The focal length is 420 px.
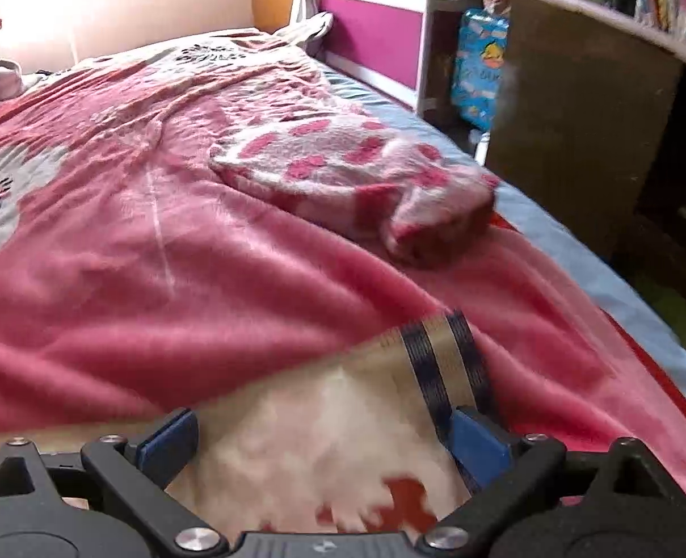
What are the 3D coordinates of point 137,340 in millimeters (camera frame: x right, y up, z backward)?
(-86, -25, -162)

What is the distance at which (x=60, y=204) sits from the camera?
0.248 metres

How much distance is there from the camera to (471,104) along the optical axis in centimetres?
125.6

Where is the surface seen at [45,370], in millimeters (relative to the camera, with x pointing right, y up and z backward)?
(-124, -36, -142)

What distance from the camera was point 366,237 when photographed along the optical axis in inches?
8.26

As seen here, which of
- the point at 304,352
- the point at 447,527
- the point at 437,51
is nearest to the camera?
the point at 447,527

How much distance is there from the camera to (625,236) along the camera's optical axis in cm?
61.6

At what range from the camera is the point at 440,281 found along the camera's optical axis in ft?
0.637

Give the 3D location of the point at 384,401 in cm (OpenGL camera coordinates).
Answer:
(1.5, -4.4, -14.8)

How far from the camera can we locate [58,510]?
2.21 inches

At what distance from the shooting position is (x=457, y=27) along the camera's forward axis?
1199 millimetres

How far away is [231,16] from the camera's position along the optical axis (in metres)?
2.705

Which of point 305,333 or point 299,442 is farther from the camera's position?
point 305,333

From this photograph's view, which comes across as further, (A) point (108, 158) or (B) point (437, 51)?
(B) point (437, 51)

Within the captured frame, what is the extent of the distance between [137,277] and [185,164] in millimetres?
119

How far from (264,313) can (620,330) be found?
17.8 cm

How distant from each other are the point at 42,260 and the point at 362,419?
0.201 meters

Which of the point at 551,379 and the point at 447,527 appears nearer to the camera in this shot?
the point at 447,527

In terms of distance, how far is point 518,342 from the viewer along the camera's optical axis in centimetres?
16.5

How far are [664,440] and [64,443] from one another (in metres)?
0.236

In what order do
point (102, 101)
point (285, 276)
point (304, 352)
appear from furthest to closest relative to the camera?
point (102, 101) > point (285, 276) > point (304, 352)

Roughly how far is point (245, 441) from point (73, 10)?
3246 mm

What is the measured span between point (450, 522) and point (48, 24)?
330.3cm
